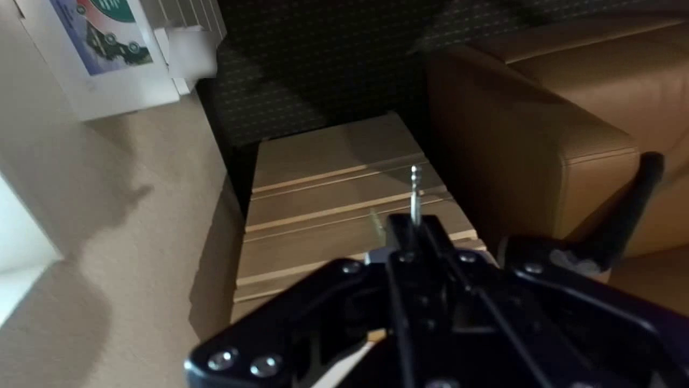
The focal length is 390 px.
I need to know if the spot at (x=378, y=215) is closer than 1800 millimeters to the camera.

yes

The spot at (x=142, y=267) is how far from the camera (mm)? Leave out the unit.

591

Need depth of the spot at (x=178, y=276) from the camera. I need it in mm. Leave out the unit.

705

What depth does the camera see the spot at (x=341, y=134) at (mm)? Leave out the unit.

1134

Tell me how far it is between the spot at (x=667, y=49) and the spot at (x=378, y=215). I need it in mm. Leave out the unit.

621

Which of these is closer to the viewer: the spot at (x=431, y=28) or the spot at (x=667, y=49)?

spot at (x=667, y=49)

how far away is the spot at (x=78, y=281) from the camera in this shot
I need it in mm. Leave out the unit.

449

